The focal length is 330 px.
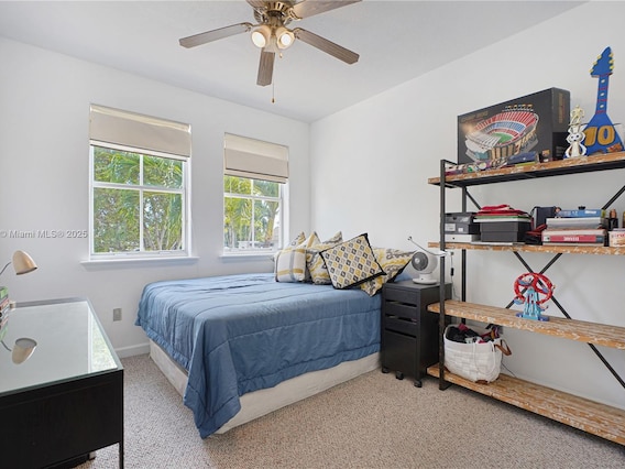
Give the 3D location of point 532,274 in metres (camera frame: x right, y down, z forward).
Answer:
(1.44, 0.26, 2.23)

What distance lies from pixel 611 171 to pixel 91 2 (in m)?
3.53

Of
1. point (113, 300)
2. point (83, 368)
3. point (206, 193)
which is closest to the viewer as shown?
point (83, 368)

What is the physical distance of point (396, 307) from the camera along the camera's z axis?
105 inches

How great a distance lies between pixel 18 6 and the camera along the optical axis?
2.13m

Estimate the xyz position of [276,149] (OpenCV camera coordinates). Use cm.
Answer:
(-47, -110, 422)

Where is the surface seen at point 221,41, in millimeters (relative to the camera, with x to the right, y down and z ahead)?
(-724, -1530, 2565)

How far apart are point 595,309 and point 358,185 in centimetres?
236

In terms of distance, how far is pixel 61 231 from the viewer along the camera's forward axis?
107 inches

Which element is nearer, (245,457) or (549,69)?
(245,457)

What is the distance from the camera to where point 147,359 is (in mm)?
2949

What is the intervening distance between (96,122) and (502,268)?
3.69 m

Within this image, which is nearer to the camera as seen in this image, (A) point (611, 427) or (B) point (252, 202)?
(A) point (611, 427)

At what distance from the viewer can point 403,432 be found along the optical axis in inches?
75.5

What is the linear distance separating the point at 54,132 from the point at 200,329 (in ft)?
7.54

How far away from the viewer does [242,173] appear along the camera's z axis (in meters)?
3.88

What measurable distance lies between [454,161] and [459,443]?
218cm

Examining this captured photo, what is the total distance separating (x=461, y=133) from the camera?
2.58 metres

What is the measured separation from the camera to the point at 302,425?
77.3 inches

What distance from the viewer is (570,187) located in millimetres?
2329

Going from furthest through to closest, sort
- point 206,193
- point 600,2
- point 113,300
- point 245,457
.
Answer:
1. point 206,193
2. point 113,300
3. point 600,2
4. point 245,457

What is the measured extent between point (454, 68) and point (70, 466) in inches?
151

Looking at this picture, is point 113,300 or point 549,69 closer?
point 549,69
